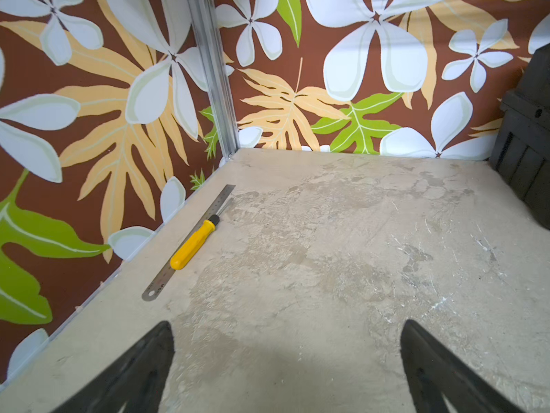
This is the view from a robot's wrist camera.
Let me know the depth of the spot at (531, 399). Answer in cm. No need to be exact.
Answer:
16 centimeters.
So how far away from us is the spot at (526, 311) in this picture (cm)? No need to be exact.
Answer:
20 centimeters.
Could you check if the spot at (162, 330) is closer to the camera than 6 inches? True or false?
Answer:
True.
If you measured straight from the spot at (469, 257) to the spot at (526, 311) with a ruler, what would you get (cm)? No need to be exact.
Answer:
6 centimeters.
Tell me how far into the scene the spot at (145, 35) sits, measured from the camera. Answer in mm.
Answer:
364 millimeters.
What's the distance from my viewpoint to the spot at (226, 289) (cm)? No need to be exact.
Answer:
27 centimeters.
